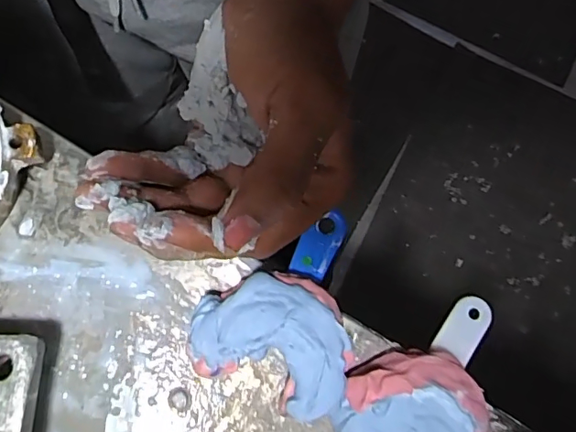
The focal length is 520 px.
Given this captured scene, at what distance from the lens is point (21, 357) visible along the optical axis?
222 millimetres

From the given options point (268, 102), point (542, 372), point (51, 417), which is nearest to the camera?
point (268, 102)

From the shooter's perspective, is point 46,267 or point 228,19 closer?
point 228,19

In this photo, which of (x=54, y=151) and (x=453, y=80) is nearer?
(x=54, y=151)

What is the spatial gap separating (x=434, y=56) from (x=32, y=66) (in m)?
1.127

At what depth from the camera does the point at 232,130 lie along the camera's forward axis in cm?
24.0

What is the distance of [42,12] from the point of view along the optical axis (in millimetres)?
398

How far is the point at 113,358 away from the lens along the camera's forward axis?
0.864 feet

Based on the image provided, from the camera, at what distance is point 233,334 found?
0.241 m

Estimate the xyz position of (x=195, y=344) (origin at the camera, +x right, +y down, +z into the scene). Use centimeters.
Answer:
(-4.6, 6.3, 25.2)

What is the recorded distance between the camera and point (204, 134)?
24.8cm

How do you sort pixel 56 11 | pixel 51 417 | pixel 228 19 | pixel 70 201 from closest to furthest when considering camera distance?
pixel 228 19, pixel 51 417, pixel 70 201, pixel 56 11

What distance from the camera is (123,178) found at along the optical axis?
0.218m

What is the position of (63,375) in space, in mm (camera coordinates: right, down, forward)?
(-116, 83, 257)

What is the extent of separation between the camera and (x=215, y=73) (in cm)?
23.2

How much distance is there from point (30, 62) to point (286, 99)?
1.397 ft

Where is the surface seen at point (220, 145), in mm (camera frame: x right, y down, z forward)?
(-32, -33, 240)

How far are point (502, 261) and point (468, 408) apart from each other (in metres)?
1.042

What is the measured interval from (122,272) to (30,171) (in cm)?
7.8

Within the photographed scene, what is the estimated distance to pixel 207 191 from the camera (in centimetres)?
23.9

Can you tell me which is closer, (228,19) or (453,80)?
(228,19)

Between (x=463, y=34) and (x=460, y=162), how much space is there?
0.402 metres

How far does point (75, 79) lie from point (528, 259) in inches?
42.08
